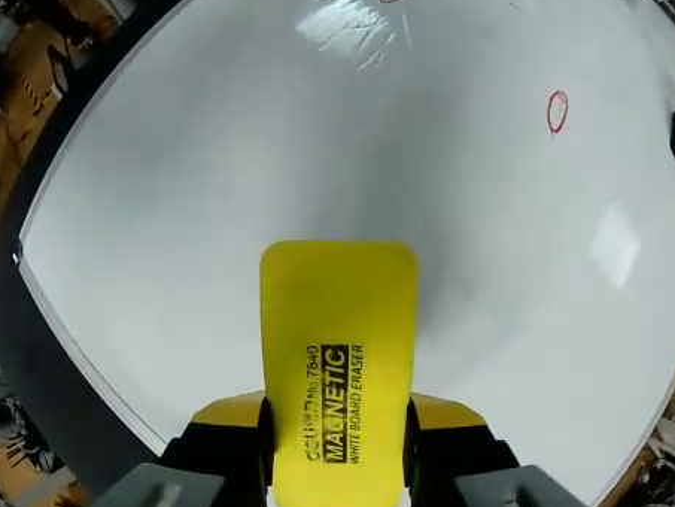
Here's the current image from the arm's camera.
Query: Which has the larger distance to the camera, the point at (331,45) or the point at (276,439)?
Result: point at (331,45)
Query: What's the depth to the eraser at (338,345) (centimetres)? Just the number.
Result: 8.7
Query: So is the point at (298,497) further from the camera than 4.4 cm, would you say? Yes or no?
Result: Yes
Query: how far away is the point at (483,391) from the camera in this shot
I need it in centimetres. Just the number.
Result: 15.7
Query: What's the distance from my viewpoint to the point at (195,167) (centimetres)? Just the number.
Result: 17.5
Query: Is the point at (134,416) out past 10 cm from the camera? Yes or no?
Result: Yes
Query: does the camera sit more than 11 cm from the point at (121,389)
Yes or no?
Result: Yes
